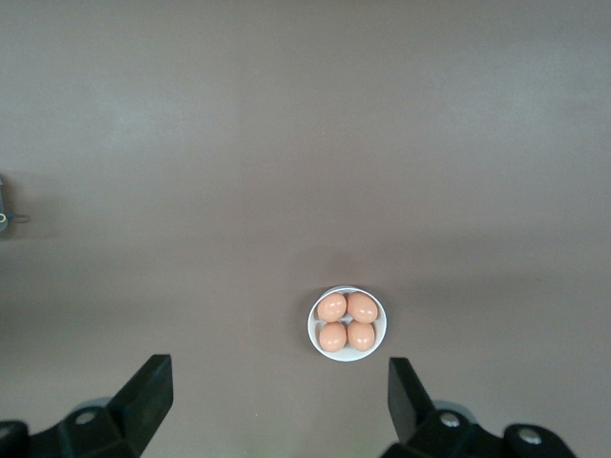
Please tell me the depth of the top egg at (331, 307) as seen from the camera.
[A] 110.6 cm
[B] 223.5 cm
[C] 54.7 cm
[C]

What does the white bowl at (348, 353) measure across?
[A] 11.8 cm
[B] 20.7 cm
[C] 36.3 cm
[A]

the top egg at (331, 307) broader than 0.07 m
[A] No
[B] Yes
[A]

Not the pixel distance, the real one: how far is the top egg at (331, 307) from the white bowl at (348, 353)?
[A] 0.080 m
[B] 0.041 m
[A]

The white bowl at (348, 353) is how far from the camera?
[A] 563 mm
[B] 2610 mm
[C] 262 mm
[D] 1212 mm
[A]

